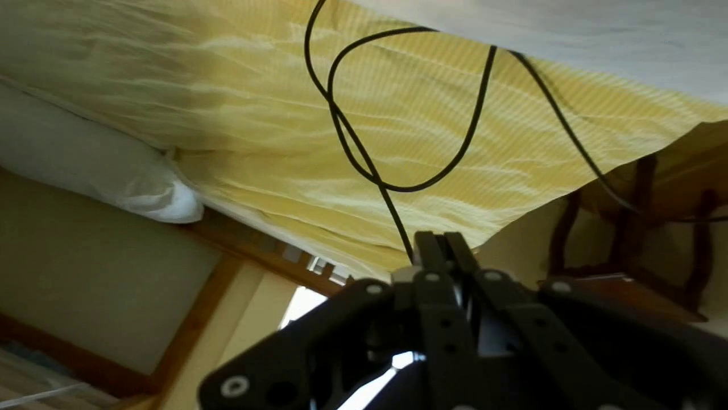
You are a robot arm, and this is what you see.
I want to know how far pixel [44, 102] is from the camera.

103.3 centimetres

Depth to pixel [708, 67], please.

15.6 centimetres

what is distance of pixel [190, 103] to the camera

76.4 centimetres

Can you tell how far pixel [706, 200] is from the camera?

147.4 centimetres

